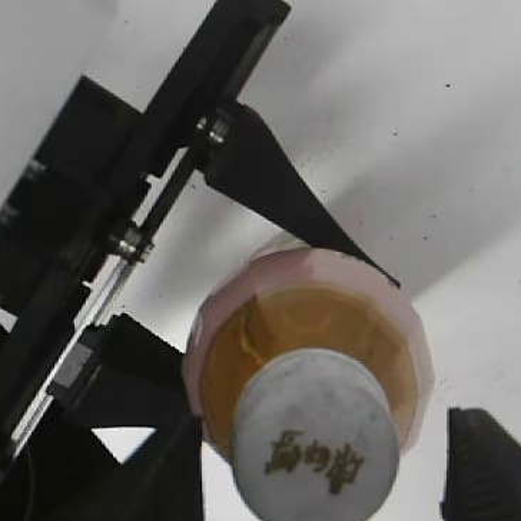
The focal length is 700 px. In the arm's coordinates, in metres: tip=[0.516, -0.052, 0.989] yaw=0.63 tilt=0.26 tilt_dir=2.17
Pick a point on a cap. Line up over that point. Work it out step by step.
Cap: at (317, 447)
Where the gripper would land: (327, 464)
Offset right in the picture ≈ -0.002 m
Offset up in the picture ≈ 0.006 m
Picture right, in the arm's axes = (cos(yaw), sin(yaw)) = (cos(0.63), sin(0.63)) = (0.808, 0.589)
Picture up, in the arm's axes = (-sin(yaw), cos(yaw)) = (-0.589, 0.808)
Move = offset right · picture right + offset up · picture up = -0.002 · (0.808, 0.589) + 0.006 · (-0.589, 0.808) = (-0.005, 0.004) m
Target = tip + move = (0.516, -0.052) + (-0.005, 0.004) = (0.511, -0.048) m
Distance to move = √((-0.005)² + 0.004²) = 0.006 m
Lined up already (within 0.02 m)? 0.006 < 0.02, so yes
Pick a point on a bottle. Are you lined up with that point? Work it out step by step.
Bottle: at (309, 364)
Where the gripper would land: (327, 464)
Offset right in the picture ≈ -0.003 m
Offset up in the picture ≈ 0.018 m
Picture right, in the arm's axes = (cos(yaw), sin(yaw)) = (cos(0.63), sin(0.63)) = (0.808, 0.589)
Picture up, in the arm's axes = (-sin(yaw), cos(yaw)) = (-0.589, 0.808)
Move = offset right · picture right + offset up · picture up = -0.003 · (0.808, 0.589) + 0.018 · (-0.589, 0.808) = (-0.013, 0.013) m
Target = tip + move = (0.516, -0.052) + (-0.013, 0.013) = (0.503, -0.039) m
Distance to move = √((-0.013)² + 0.013²) = 0.018 m
Lined up (within 0.02 m)? 0.018 < 0.02, so yes
